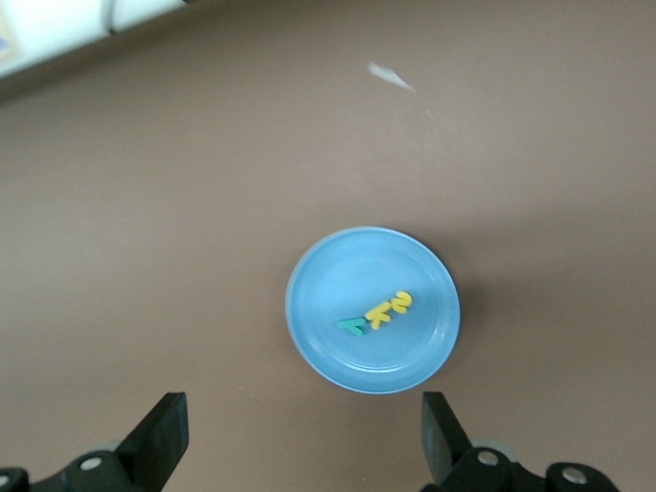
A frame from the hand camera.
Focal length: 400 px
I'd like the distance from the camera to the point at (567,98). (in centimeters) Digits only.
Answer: 39.6
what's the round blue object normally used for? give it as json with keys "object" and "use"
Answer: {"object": "plate", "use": "serving or holding food"}
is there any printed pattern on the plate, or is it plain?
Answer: it's plain blue with no printed pattern.
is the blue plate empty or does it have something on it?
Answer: something on it
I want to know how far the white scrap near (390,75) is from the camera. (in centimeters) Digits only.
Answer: 42.8
